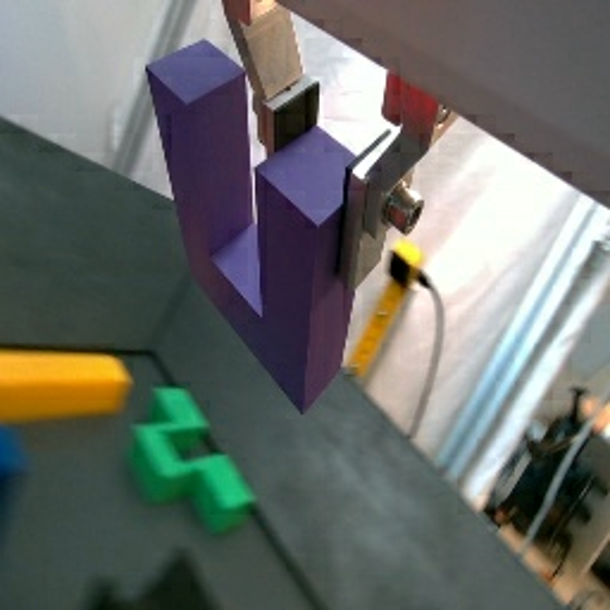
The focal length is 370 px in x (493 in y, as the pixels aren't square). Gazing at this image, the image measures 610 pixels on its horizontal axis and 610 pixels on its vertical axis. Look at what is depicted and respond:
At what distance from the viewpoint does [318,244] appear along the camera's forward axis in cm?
12.0

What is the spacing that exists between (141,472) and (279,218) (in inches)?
14.13

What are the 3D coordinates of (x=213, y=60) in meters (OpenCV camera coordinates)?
(-0.036, -0.080, 0.159)

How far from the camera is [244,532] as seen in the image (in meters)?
0.444

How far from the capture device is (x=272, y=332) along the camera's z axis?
0.171 m

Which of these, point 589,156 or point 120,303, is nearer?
point 589,156

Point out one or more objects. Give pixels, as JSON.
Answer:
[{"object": "yellow-plugged cable", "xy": [439, 330]}]

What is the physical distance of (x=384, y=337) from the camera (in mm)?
613

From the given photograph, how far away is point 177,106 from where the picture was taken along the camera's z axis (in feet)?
0.489

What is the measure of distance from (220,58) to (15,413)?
0.359m

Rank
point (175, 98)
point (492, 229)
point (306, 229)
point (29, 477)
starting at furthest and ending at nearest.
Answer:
1. point (492, 229)
2. point (29, 477)
3. point (175, 98)
4. point (306, 229)

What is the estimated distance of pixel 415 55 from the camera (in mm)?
71

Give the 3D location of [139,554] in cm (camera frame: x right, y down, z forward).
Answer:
(-14.8, 17.3, 34.7)

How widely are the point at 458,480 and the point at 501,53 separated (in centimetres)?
56.0

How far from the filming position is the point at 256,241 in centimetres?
20.0

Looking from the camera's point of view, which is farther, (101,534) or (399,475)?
(399,475)

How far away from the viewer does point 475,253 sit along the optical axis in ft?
1.823

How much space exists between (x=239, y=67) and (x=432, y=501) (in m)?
0.460
